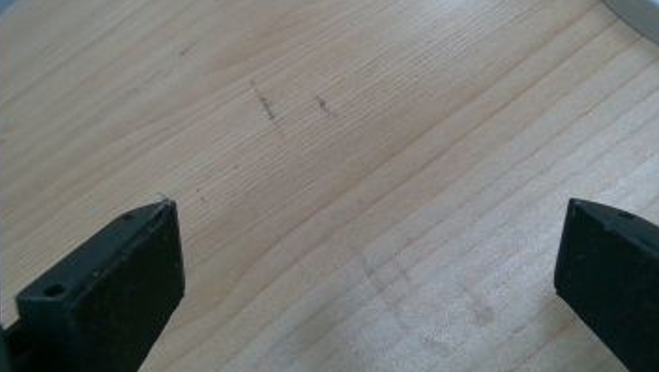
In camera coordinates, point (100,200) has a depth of 19.3 cm.
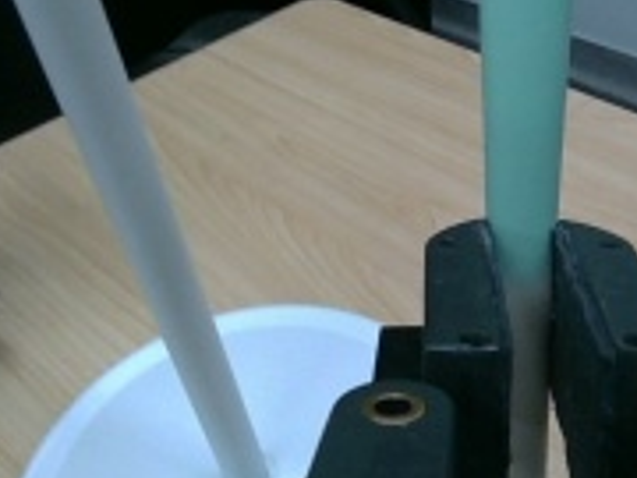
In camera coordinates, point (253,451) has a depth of 33.6 cm.
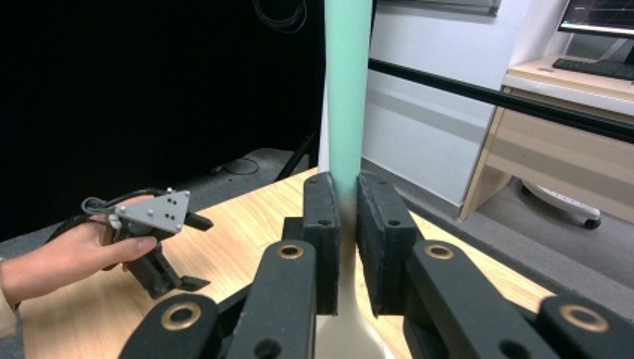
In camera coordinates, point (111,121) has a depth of 133.1 cm.
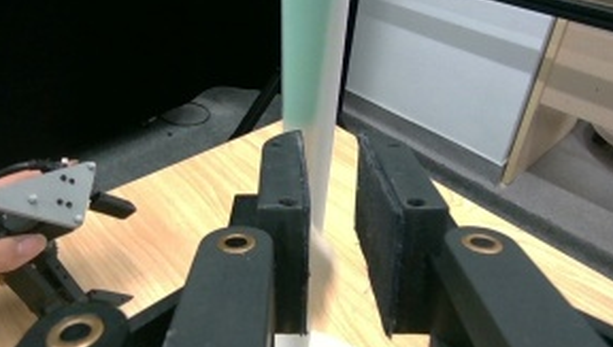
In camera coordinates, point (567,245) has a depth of 138.6 cm.
